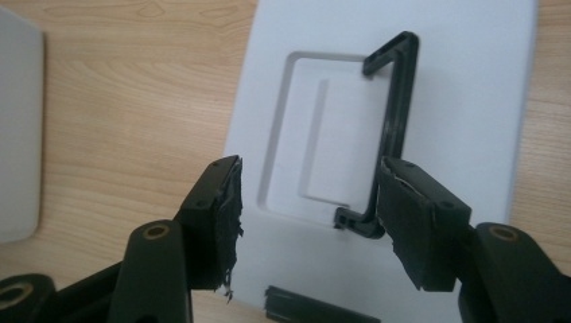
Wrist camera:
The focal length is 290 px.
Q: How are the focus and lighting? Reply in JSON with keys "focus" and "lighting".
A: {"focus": "slightly soft", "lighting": "even"}
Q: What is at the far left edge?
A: It is part of a plain white object with rounded corners.
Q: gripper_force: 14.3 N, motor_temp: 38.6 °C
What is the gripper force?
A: The gripper force is 14.3 N.
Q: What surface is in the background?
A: It is a light brown surface with a wood grain.
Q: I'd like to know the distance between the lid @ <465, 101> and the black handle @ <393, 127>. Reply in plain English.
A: The estimated distance from the black handle @ <393, 127> to the lid @ <465, 101> is 6.0 cm.
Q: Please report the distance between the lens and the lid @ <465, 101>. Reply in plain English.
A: The depth of the lid @ <465, 101> is 16.8 cm.
